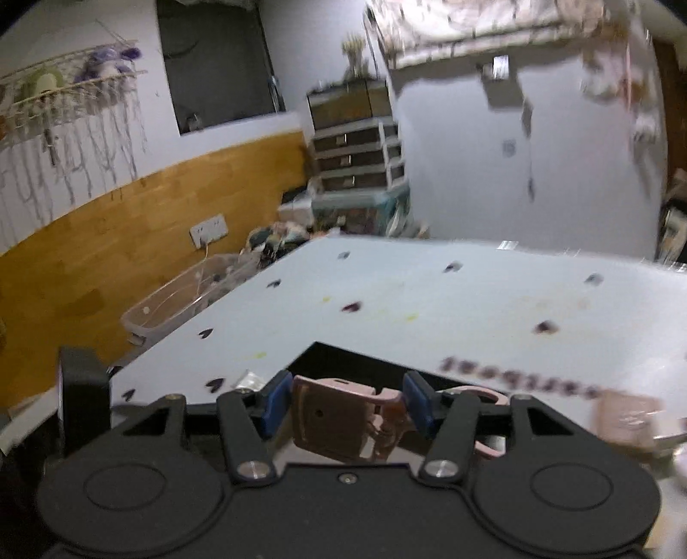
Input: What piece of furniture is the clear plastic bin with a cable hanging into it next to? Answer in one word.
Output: Table
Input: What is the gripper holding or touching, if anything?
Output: The gripper has a small pink object between its blue-tipped fingers.
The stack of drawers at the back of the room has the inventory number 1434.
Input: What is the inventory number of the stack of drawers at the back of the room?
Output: The stack of drawers has the inventory number 1434.
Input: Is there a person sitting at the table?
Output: No, nobody is sitting at the table.
Input: How much further from the camera does the point at (105, 203) appear to be than the black box at (344, 357), in inches? Tell me briefly.
Output: by 20.3 in
Input: For this photo, is the point at (561, 362) or the point at (241, 213) closer to the camera? Answer in a sentence.
Output: The point at (561, 362) is in front.
